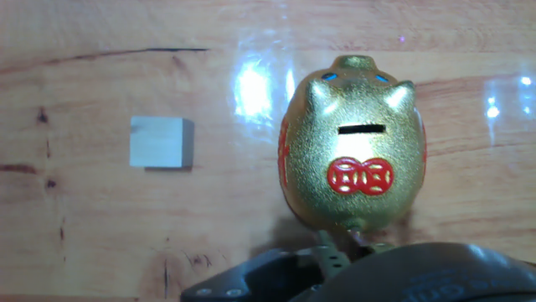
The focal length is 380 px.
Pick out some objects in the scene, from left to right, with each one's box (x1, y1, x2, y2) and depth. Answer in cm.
1. white cube block: [130, 116, 193, 168]; 37.0 cm
2. gold piggy bank: [278, 55, 426, 232]; 29.3 cm

